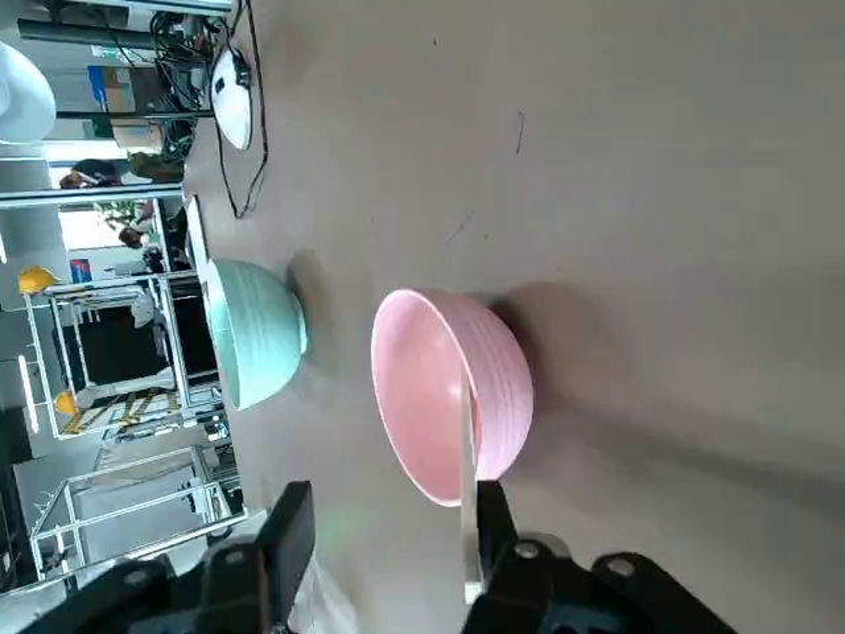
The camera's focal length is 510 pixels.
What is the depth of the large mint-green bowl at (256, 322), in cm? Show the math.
Physical span ~ 16.8 cm
Edges: (240, 262), (275, 393)
Apparent span = sqrt((275 - 240)**2 + (393 - 262)**2) = 136 px
Distance from the camera = focal length * physical span / apparent span = 510 * 16.8 / 136 = 63.0 cm
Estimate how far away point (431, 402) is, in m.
0.329
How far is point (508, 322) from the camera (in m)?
0.291
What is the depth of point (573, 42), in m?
0.219
